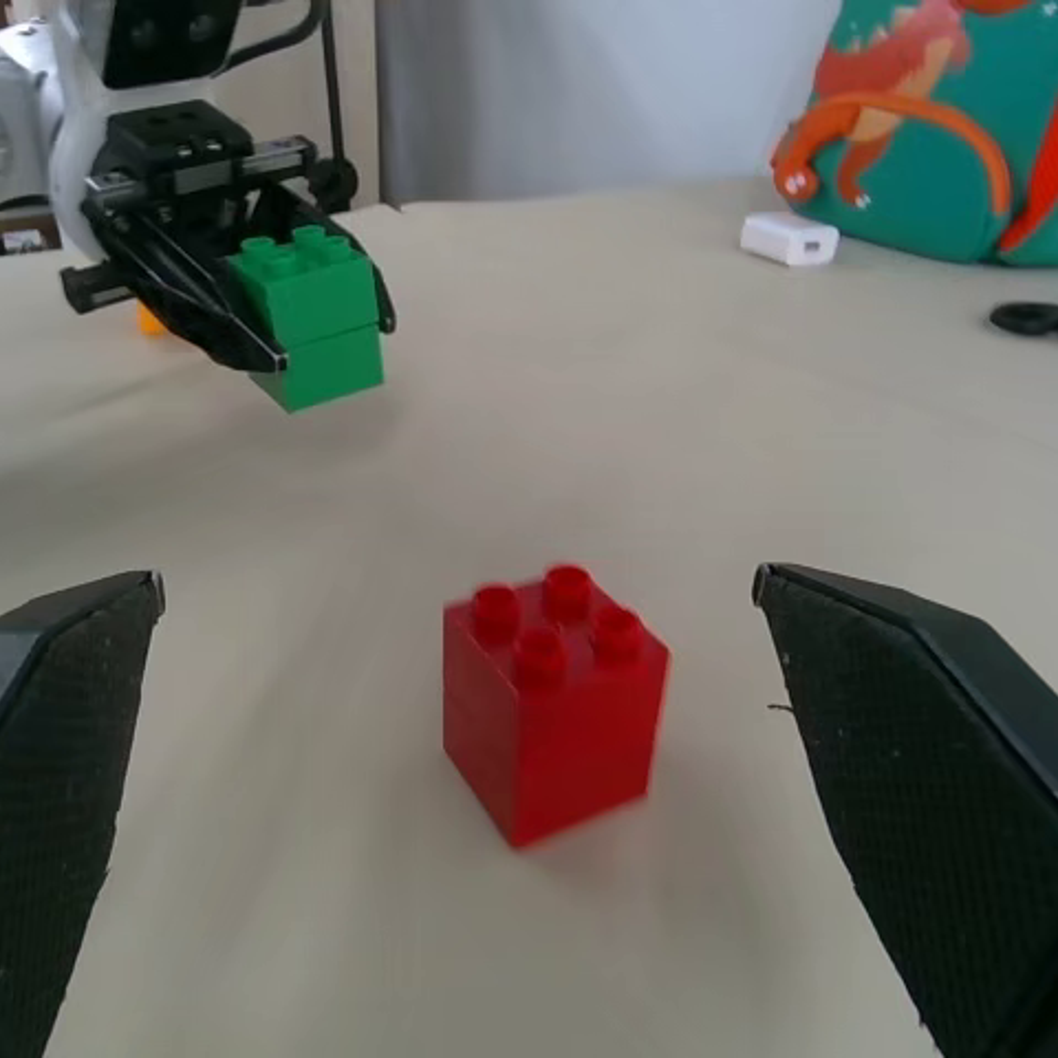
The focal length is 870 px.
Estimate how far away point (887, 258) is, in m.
0.57
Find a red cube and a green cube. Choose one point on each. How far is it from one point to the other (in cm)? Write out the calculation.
Red cube: at (552, 671), depth ≈ 14.7 cm
Green cube: at (340, 364), depth ≈ 25.9 cm
Offset across the image ≈ 8.6 cm
Depth offset = 25.9 − 14.7 = 11.2 cm
Straight-line distance = √(offset across the image² + depth offset²) = √(8.6² + 11.2²) = 14.1 cm
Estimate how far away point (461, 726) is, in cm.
17.3
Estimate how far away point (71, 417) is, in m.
0.34
